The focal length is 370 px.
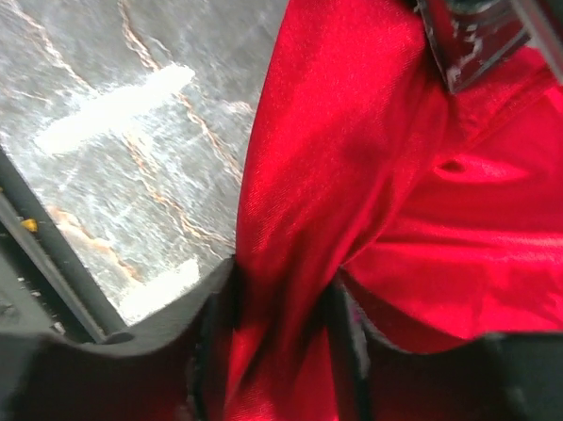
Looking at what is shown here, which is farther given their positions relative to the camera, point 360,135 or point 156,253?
point 156,253

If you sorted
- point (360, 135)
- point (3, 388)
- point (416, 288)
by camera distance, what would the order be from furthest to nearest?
point (416, 288) → point (360, 135) → point (3, 388)

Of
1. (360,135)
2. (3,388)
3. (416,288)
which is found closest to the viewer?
(3,388)

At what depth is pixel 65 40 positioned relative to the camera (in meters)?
0.132

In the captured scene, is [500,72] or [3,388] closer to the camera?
[3,388]

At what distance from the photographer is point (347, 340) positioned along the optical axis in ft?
0.285

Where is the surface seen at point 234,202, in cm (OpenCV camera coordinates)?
(-1.9, -0.3, 14.9)

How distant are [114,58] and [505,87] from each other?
142mm

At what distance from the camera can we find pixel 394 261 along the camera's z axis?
146 mm

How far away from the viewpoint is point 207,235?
0.495 ft

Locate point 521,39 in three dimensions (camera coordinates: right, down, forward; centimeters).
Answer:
(7.2, -5.1, 10.9)

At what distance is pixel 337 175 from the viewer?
5.05 inches

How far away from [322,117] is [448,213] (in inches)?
2.52

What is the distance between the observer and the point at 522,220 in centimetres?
14.6

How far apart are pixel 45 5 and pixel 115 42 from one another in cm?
2.6

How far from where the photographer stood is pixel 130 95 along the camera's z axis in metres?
0.138

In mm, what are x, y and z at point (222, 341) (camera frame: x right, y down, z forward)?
(-17, 38, 105)

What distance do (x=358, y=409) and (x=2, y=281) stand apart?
14.9 cm

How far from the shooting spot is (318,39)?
12.4 cm

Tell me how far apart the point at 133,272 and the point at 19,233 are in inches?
1.88

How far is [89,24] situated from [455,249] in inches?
6.36

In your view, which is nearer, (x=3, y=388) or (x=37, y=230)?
(x=3, y=388)

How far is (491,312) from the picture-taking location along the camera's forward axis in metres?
0.152
